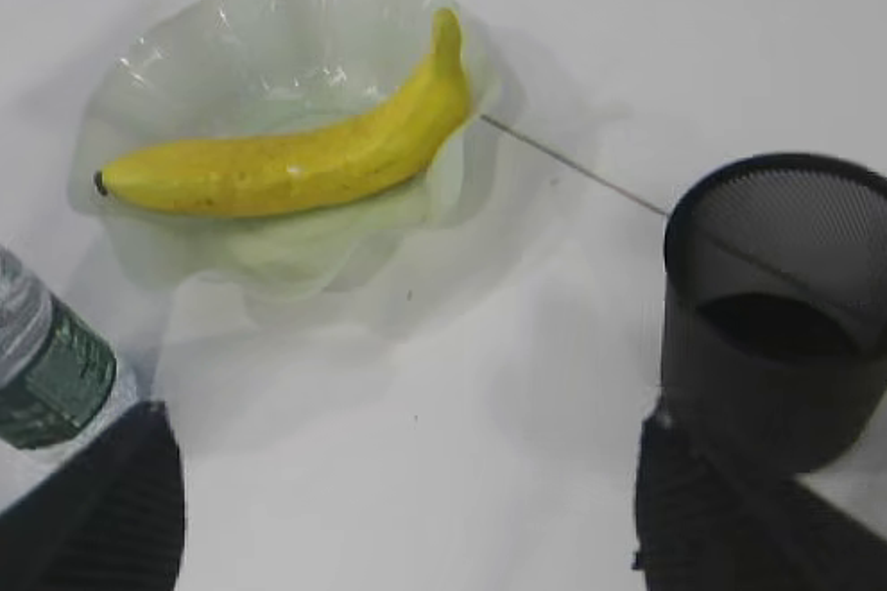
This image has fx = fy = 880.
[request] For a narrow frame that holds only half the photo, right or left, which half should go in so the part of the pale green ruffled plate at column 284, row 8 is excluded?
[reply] right
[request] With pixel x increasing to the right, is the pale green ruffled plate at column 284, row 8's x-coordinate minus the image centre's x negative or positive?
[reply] negative
